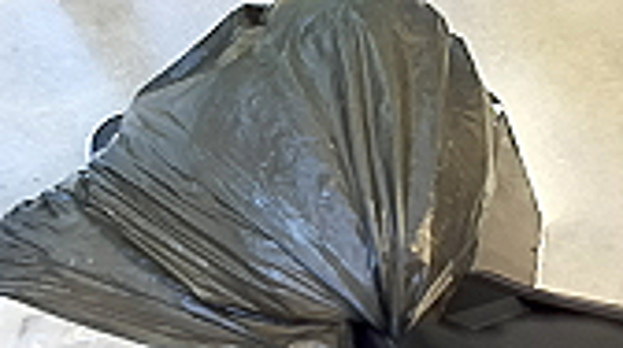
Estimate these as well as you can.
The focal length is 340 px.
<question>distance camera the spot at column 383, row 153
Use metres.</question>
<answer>Roughly 0.135 m</answer>
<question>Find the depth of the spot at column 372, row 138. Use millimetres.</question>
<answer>Roughly 137 mm</answer>
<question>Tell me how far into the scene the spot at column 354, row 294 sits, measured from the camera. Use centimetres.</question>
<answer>Roughly 12.0 cm</answer>
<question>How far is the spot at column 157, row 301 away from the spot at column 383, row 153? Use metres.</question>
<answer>Roughly 0.110 m</answer>
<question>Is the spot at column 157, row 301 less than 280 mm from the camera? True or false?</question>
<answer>True</answer>
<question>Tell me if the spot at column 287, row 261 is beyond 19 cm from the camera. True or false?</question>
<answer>False</answer>
